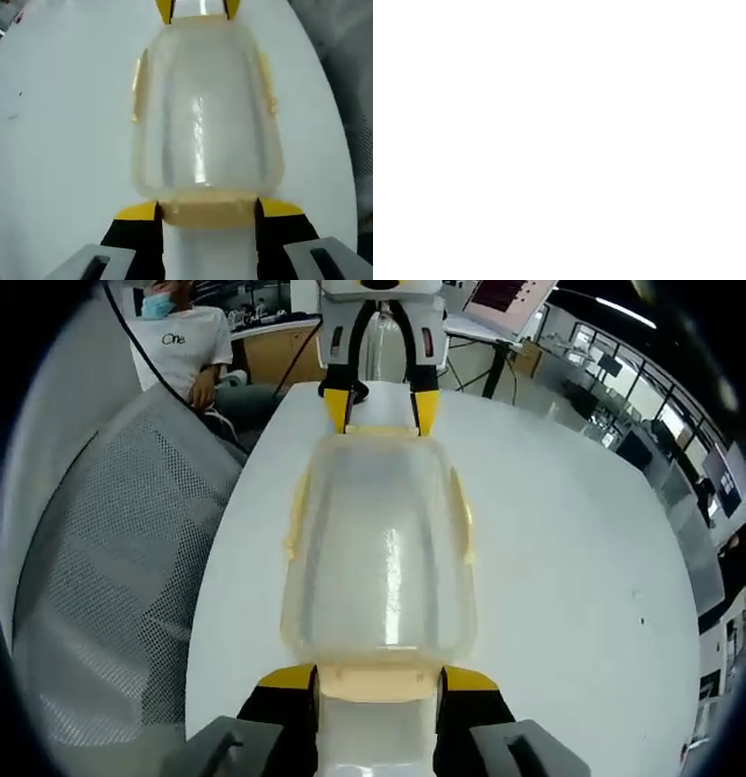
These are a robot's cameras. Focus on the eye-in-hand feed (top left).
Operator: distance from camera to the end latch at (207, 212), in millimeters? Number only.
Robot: 115
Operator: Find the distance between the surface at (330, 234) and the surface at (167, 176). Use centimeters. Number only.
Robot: 19.8
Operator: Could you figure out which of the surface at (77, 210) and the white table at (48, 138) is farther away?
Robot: white table at (48, 138)
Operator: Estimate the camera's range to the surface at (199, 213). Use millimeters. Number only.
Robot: 115
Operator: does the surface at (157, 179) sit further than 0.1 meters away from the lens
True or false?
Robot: true
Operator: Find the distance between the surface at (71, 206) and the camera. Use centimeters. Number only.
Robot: 22.0
